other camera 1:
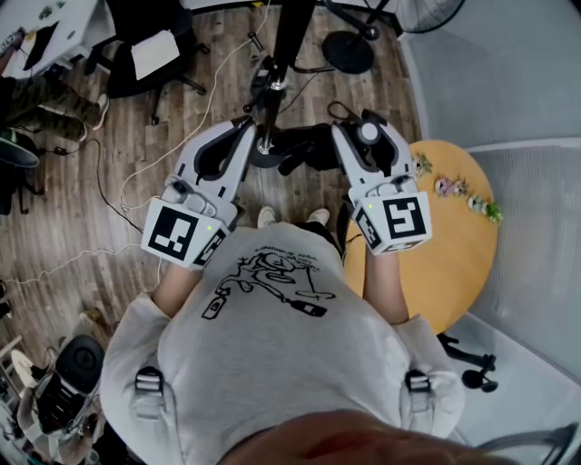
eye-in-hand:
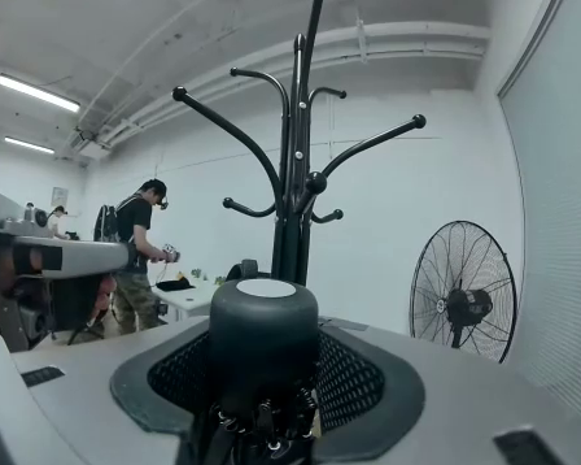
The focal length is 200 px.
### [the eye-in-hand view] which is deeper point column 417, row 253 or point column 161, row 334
point column 417, row 253

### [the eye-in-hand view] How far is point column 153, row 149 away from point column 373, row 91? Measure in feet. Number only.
10.1

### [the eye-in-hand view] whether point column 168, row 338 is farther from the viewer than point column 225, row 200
no

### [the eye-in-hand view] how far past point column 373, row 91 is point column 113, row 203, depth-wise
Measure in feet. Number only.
4.5

